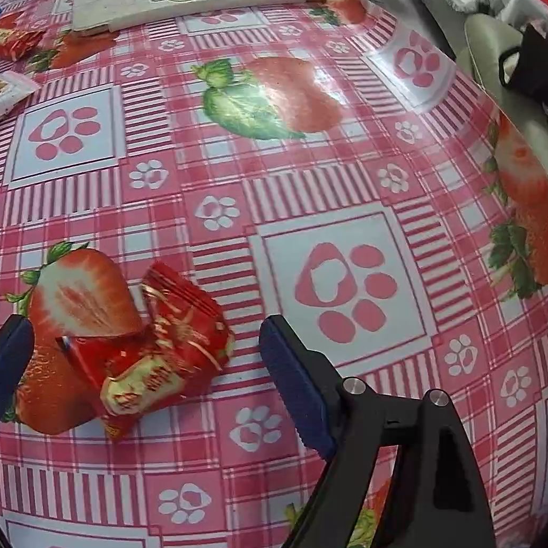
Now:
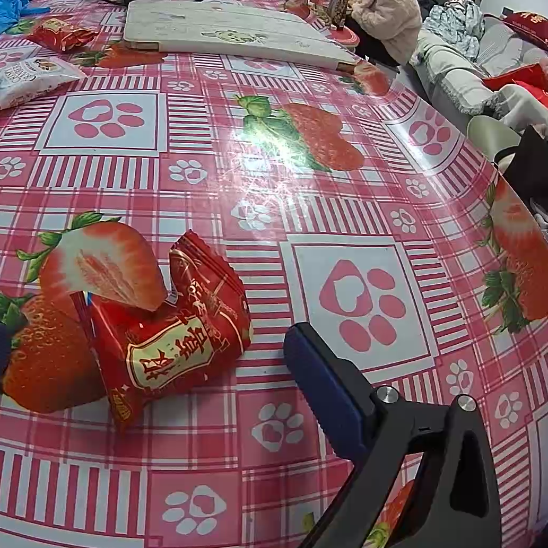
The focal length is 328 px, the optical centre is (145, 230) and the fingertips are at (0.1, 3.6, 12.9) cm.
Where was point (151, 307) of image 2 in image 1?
[126, 330]
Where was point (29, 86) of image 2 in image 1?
out of view
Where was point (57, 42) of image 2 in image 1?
[7, 52]
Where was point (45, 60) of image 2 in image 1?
out of view
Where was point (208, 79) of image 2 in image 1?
[163, 54]
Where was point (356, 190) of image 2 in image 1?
[336, 152]
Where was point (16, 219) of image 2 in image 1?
[0, 263]
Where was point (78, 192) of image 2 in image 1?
[48, 223]
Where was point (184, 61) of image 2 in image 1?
[138, 36]
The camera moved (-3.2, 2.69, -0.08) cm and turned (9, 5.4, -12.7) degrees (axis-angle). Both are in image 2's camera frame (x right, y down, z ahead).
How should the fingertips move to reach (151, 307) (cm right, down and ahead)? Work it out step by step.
Match in image 1: (126, 330)
Lens distortion: small
With the camera's turn undone = (126, 330) rotated by (-9, -5.4, 12.7) degrees = (63, 380)
Disparity in x = 63 - 151 = -88 px
Pixels from centre = 63 - 145 = -82 px
Depth = (focal length * move right - pixels from centre * move ahead) / disparity = (328 * (-3.2) - (-82) * (-0.08)) / (-88) = (-1049.6 - 6.56) / (-88) = -1056.16 / (-88) = 12.0 cm
Right of the camera = (x - centre x) * depth / focal length = (151 - 145) * 12.0 / 328 = 0.2 cm
Down from the camera = (y - centre y) * depth / focal length = (307 - 230) * 12.0 / 328 = 2.8 cm
From the fingertips = (right, down, depth) - fingertips = (0.2, 2.8, 12.0) - (0.1, 3.6, 12.9) = (0.1, -0.8, -0.9) cm
Is that point where the fingertips would close? yes
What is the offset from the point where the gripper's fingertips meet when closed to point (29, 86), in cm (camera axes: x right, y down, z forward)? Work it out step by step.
Match in image 1: out of view, so can't triangulate
Estimated depth ≈ 19.8 cm
Right of the camera ≈ -7.9 cm
Down from the camera ≈ -9.8 cm
From the fingertips = (right, down, depth) - fingertips = (-7.9, -9.8, 19.8) - (0.1, 3.6, 12.9) = (-8.0, -13.4, 6.9) cm
Is that point where the fingertips would close? no
